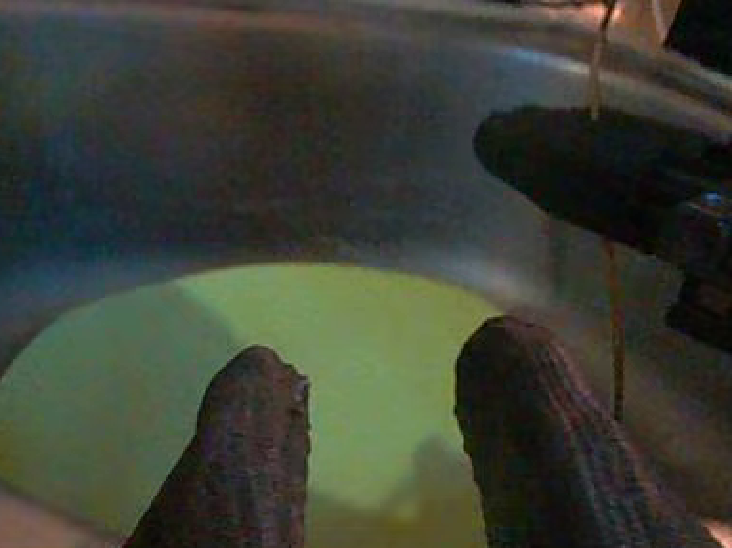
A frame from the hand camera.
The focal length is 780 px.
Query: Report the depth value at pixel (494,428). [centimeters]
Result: 8.7 cm
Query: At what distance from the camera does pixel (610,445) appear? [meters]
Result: 0.074 m
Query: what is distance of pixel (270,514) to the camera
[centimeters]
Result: 6.9 cm
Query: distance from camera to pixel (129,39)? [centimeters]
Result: 39.8 cm
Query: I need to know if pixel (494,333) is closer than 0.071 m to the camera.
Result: no
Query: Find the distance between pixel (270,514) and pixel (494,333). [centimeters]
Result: 4.0 cm
